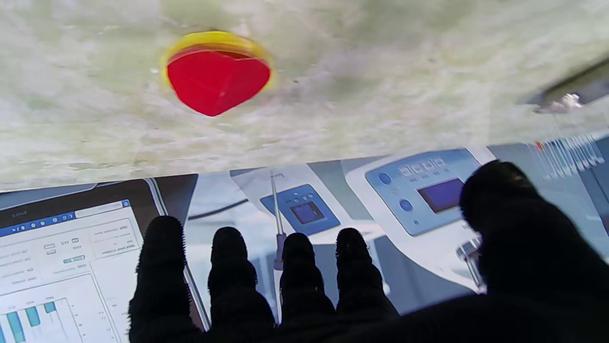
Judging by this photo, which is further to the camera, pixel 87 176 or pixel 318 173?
pixel 318 173

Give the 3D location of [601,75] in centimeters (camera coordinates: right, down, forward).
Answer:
(36.0, -11.7, 30.4)

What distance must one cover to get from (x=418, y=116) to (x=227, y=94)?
0.909 ft

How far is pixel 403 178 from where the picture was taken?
580 mm

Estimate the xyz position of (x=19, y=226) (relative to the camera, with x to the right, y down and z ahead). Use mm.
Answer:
(-469, 89, 421)

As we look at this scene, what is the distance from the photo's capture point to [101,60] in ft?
0.55

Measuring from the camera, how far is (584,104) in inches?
15.70

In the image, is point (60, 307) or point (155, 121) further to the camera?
point (60, 307)

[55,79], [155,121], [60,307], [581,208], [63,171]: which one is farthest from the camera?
[581,208]

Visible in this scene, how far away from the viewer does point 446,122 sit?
0.41 m

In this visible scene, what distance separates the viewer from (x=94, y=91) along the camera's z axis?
7.62 inches

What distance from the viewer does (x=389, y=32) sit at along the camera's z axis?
0.19m

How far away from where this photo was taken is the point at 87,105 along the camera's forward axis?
8.23 inches

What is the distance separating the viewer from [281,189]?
506 mm

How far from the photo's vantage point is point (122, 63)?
0.17 m

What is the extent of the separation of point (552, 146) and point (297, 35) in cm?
97.2

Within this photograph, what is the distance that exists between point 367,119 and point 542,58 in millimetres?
191

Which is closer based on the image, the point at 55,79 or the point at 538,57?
the point at 55,79

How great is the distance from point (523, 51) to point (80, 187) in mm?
660

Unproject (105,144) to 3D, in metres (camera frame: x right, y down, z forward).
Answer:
(-0.211, -0.030, 0.276)

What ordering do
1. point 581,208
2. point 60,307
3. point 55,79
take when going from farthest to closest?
point 581,208 → point 60,307 → point 55,79

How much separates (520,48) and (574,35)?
51 mm

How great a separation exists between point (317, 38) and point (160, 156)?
0.26m
